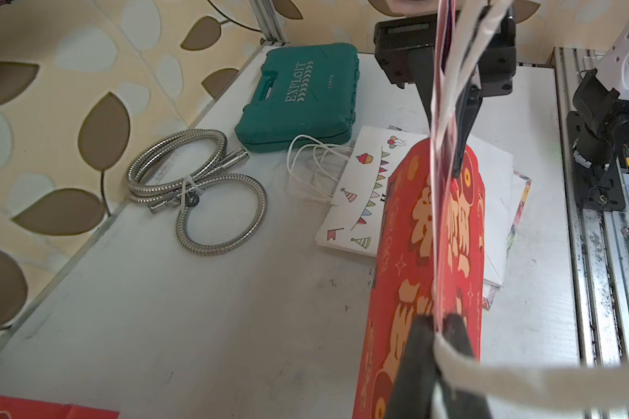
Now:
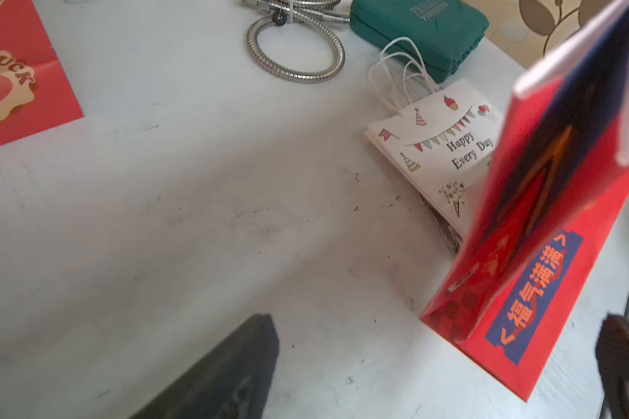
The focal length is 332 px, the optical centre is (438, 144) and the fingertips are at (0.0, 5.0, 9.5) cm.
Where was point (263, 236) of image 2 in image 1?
[297, 384]
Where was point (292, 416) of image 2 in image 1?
out of view
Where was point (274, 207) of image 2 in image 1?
[291, 358]
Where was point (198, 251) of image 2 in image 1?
out of view
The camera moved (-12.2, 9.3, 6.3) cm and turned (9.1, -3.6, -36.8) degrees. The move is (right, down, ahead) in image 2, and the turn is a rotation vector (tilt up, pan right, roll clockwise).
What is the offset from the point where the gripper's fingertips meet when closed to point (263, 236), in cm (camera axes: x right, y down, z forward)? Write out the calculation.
Same point in image 1: (297, 384)
Lens distortion: small, but non-square pixels can throw off triangulation
Depth ~ 29.1 cm
Right of the camera ~ -15.3 cm
Down from the camera ~ 7.5 cm
Offset = (right, down, depth) - fingertips = (-15.3, 7.5, 29.1) - (0.0, 5.0, 9.5) = (-15.3, 2.5, 19.6) cm
Is that point where the fingertips would close? no
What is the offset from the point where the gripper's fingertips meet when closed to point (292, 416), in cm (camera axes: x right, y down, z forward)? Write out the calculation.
Same point in image 1: out of view, so can't triangulate
Depth ~ 22.2 cm
Right of the camera ~ -9.8 cm
Down from the camera ~ 17.1 cm
Offset = (right, down, depth) - fingertips = (-9.8, 17.1, 22.2) - (0.0, 5.0, 9.5) = (-9.8, 12.1, 12.7) cm
Is that point where the fingertips would close? no
